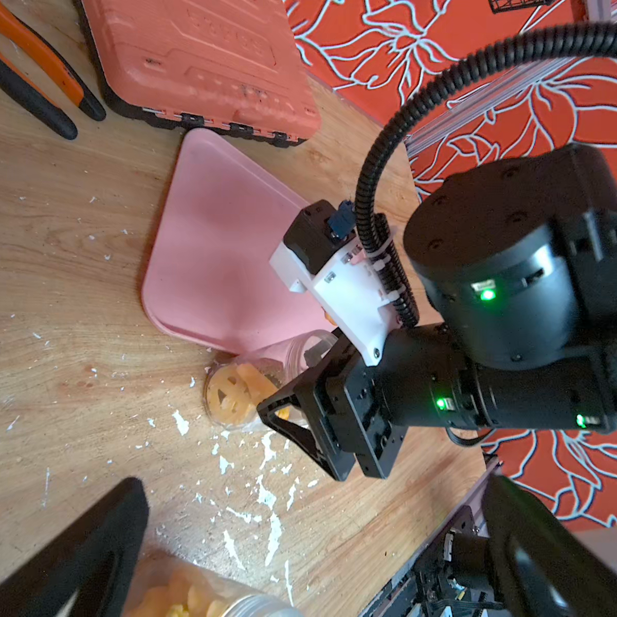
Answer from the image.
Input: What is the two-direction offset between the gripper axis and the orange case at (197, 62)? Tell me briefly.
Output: Go 11.0 centimeters to the left and 12.8 centimeters up.
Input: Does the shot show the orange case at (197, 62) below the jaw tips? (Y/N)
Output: N.
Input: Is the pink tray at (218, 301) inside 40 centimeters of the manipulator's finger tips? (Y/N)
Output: Y
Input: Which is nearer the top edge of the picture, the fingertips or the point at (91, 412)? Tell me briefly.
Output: The point at (91, 412) is nearer the top of the picture than the fingertips.
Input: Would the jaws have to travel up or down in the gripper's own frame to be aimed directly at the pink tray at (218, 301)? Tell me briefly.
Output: Shift down.
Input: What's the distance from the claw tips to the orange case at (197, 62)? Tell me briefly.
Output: About 37.2 centimeters straight-line.
